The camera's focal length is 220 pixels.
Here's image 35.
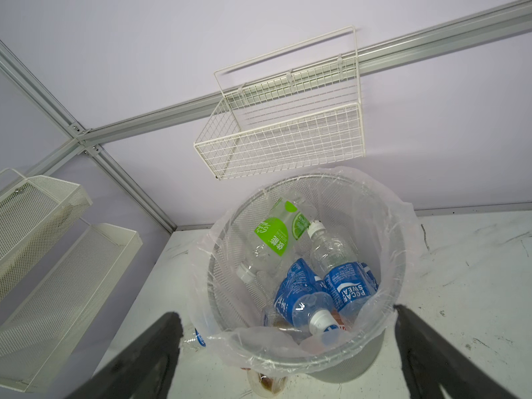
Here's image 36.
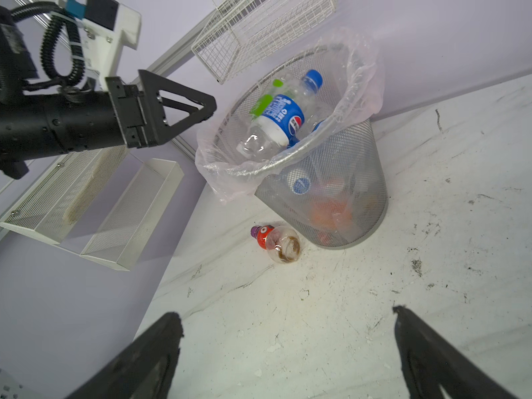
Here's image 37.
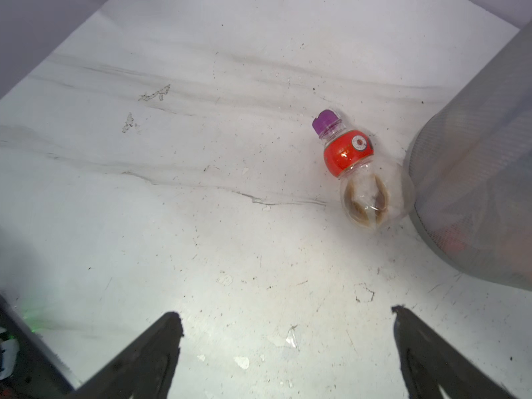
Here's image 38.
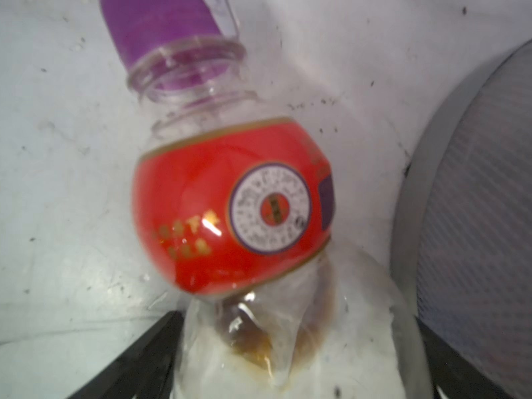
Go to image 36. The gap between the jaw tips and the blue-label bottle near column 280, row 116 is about 26 cm.
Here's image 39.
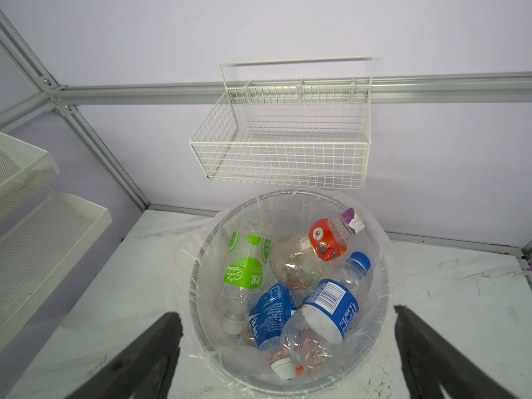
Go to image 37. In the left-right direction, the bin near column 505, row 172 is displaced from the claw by 15 cm right.
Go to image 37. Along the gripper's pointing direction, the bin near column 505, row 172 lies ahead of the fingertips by 8 cm.
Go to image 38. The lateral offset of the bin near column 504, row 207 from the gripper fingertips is 7 cm right.
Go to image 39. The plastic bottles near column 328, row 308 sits 19 cm from the gripper's fingertips.
